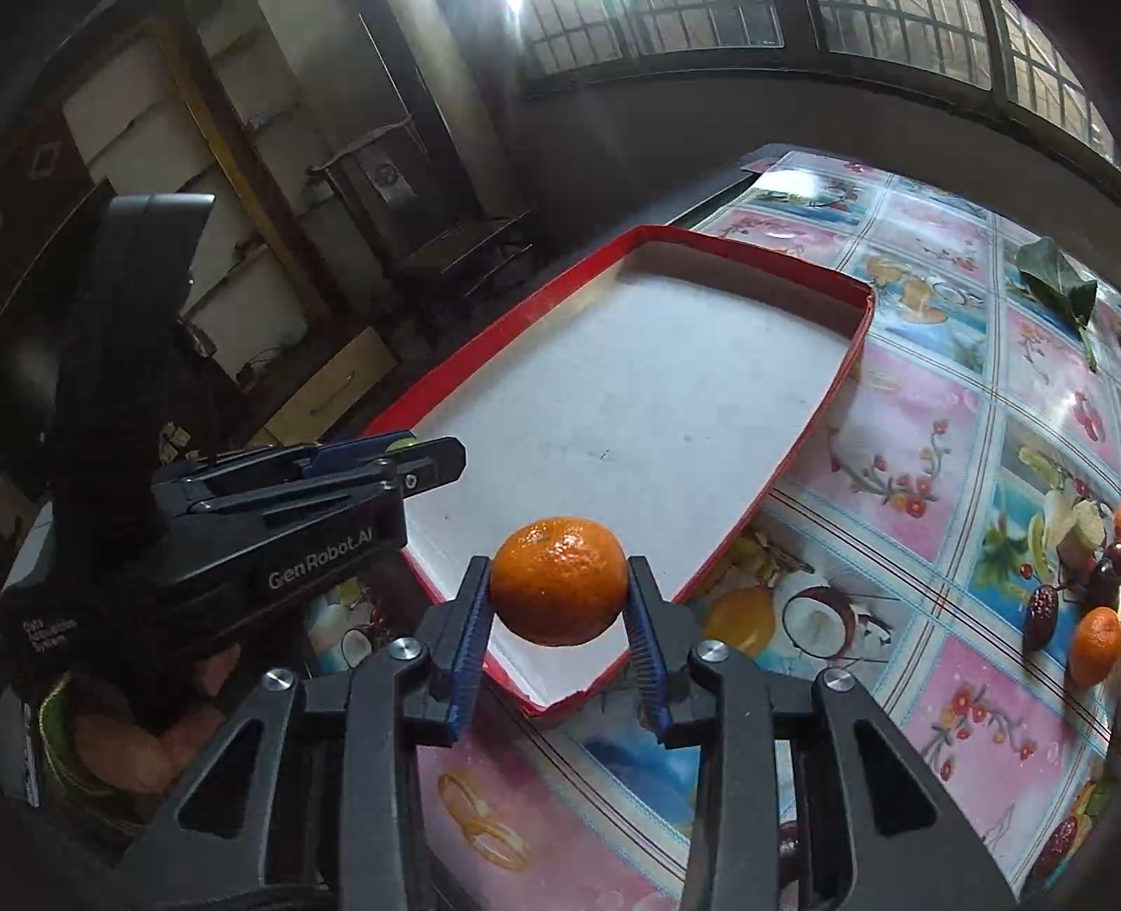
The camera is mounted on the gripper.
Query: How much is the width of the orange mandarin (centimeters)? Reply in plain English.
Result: Somewhere near 3.5 centimeters.
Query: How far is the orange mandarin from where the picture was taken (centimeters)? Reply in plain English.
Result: Somewhere near 10.2 centimeters.
